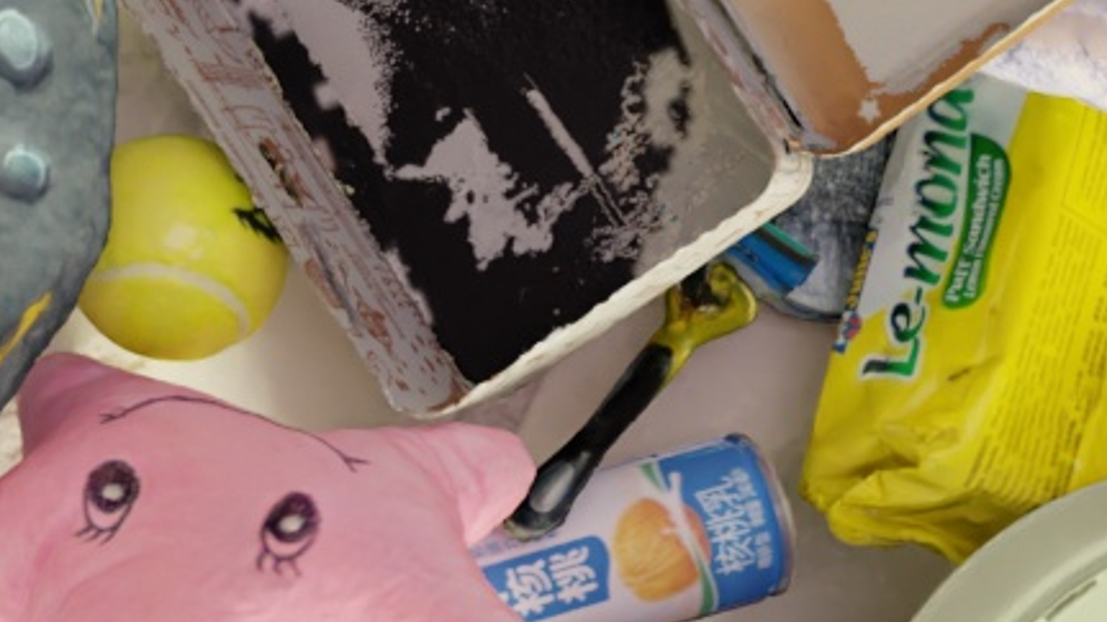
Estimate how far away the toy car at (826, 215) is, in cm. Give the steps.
Opposite edges: (881, 134), (835, 321)
Physical size across the view ≈ 6.2 cm
Apparent size = √((881 − 835)² + (321 − 134)²) = 193 px
Focal length ≈ 2360 px
Depth = focal length × physical size / apparent size = 2360 × 6.2 / 193 = 75.8 cm
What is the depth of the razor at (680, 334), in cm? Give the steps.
Opposite edges: (793, 232), (502, 529)
Physical size across the view ≈ 12.5 cm
Apparent size = √((793 − 502)² + (529 − 232)²) = 416 px
Depth = focal length × physical size / apparent size = 2360 × 12.5 / 416 = 70.9 cm
